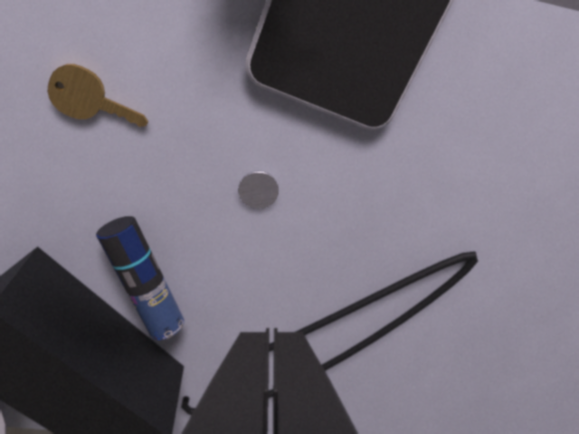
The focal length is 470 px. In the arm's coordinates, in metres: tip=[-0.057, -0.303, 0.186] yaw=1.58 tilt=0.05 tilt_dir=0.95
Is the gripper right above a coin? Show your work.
Coin: at (258, 189)
Going straight down, the gripper lands at: (262, 142)
Offset right in the picture ≈ -0.002 m
Offset up in the picture ≈ -0.025 m
Picture right, in the arm's axes = (cos(yaw), sin(yaw)) = (cos(1.58), sin(1.58)) = (-0.009, 1.000)
Picture up, in the arm's axes = (-sin(yaw), cos(yaw)) = (-1.000, -0.009)
Move = offset right × picture right + offset up × picture up = -0.002 × (-0.009, 1.000) + (-0.025) × (-1.000, -0.009) = (0.025, -0.002) m
New position = tip + move = (-0.057, -0.303) + (0.025, -0.002) = (-0.032, -0.305) m
Distance to move = √(0.025² + (-0.002)²) = 0.025 m
Lined up (within 0.02 m)? 0.025 ≥ 0.02, so no
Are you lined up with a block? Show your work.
Block: at (79, 357)
Going straight down, the gripper lands at: (262, 142)
Offset right in the picture ≈ -0.092 m
Offset up in the picture ≈ -0.097 m
Picture right, in the arm's axes = (cos(yaw), sin(yaw)) = (cos(1.58), sin(1.58)) = (-0.009, 1.000)
Picture up, in the arm's axes = (-sin(yaw), cos(yaw)) = (-1.000, -0.009)
Move = offset right × picture right + offset up × picture up = -0.092 × (-0.009, 1.000) + (-0.097) × (-1.000, -0.009) = (0.098, -0.091) m
New position = tip + move = (-0.057, -0.303) + (0.098, -0.091) = (0.041, -0.394) m
Distance to move = √(0.098² + (-0.091)²) = 0.134 m
Lined up (within 0.02 m)? 0.134 ≥ 0.02, so no
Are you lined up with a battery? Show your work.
Battery: at (140, 277)
Going straight down, the gripper lands at: (262, 142)
Offset right in the picture ≈ -0.064 m
Offset up in the picture ≈ -0.066 m
Picture right, in the arm's axes = (cos(yaw), sin(yaw)) = (cos(1.58), sin(1.58)) = (-0.009, 1.000)
Picture up, in the arm's axes = (-sin(yaw), cos(yaw)) = (-1.000, -0.009)
Move = offset right × picture right + offset up × picture up = -0.064 × (-0.009, 1.000) + (-0.066) × (-1.000, -0.009) = (0.067, -0.063) m
New position = tip + move = (-0.057, -0.303) + (0.067, -0.063) = (0.010, -0.366) m
Distance to move = √(0.067² + (-0.063)²) = 0.092 m
Lined up (within 0.02 m)? 0.092 ≥ 0.02, so no
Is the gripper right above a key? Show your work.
Key: at (85, 95)
Going straight down, the gripper lands at: (262, 142)
Offset right in the picture ≈ -0.082 m
Offset up in the picture ≈ 0.023 m
Picture right, in the arm's axes = (cos(yaw), sin(yaw)) = (cos(1.58), sin(1.58)) = (-0.009, 1.000)
Picture up, in the arm's axes = (-sin(yaw), cos(yaw)) = (-1.000, -0.009)
Move = offset right × picture right + offset up × picture up = -0.082 × (-0.009, 1.000) + 0.023 × (-1.000, -0.009) = (-0.022, -0.082) m
New position = tip + move = (-0.057, -0.303) + (-0.022, -0.082) = (-0.079, -0.385) m
Distance to move = √((-0.022)² + (-0.082)²) = 0.085 m
Lined up (within 0.02 m)? 0.085 ≥ 0.02, so no
